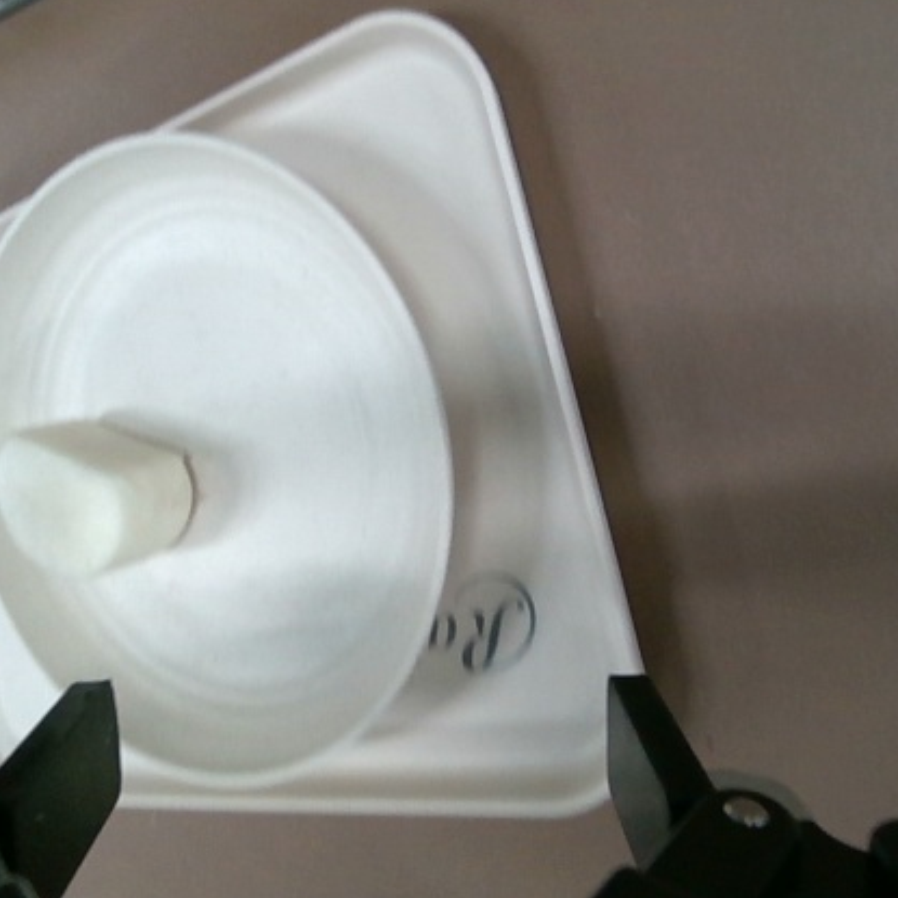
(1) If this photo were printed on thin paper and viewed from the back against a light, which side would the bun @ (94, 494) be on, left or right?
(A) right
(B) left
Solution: A
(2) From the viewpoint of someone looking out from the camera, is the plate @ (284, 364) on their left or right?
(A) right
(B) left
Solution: B
